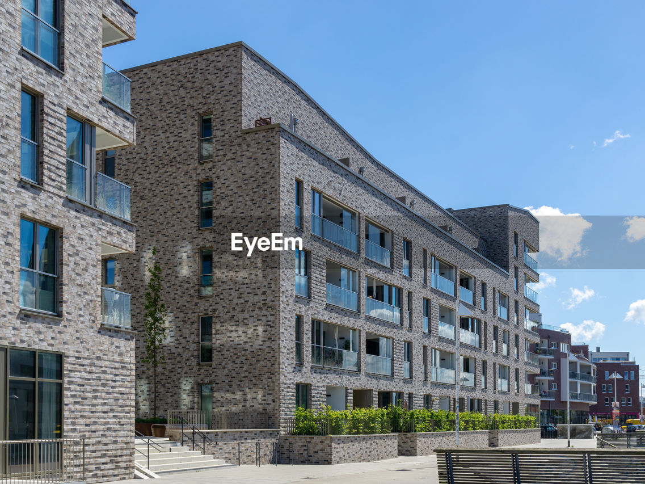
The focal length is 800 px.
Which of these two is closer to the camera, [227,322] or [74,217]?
[74,217]

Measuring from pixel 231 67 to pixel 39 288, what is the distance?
14.9 metres

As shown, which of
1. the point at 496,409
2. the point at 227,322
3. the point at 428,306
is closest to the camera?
the point at 227,322

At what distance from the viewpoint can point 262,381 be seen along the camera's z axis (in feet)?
91.3

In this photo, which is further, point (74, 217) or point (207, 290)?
point (207, 290)

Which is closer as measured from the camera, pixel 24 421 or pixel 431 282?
pixel 24 421

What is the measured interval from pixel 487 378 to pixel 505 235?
1248 cm

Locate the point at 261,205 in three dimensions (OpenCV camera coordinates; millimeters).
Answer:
(-2207, -1329, 28782)

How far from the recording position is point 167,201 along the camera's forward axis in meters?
30.6

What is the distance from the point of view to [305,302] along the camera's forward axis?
98.2ft

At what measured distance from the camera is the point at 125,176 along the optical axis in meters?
31.5

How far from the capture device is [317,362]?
30594mm

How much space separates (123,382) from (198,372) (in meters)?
9.42

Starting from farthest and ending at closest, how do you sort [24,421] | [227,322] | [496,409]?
[496,409]
[227,322]
[24,421]

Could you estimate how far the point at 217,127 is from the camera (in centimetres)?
2992

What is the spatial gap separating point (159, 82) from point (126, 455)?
16.8 m

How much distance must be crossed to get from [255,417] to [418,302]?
15.6 m

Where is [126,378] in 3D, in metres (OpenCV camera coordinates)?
(-4.83, 3.35, 19.67)

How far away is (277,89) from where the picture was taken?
3234 centimetres

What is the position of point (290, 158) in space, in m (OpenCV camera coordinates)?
(-1.19, -3.09, 29.44)

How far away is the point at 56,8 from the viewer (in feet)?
61.9

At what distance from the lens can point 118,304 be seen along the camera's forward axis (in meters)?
20.0

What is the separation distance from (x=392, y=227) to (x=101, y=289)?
2064 cm
